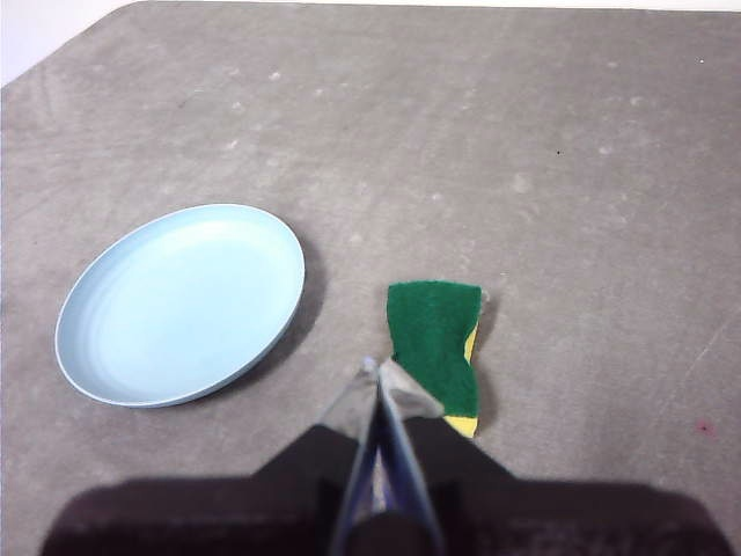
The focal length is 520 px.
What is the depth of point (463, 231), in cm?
44.8
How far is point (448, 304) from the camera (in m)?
0.357
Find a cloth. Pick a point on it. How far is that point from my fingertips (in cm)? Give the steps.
Where the fingertips would meet: pixel (379, 377), depth ≈ 13.4 cm
Cloth: pixel (434, 336), depth ≈ 34.3 cm
Ahead = object depth - fingertip depth = 34.3 - 13.4 = 20.9 cm
Right of the fingertips ≈ 3.6 cm
Down from the fingertips ≈ 1.4 cm
Straight-line distance = √(ahead² + right² + down²) = √(20.9² + 3.6² + 1.4²) = 21.3 cm
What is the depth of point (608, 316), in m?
0.371
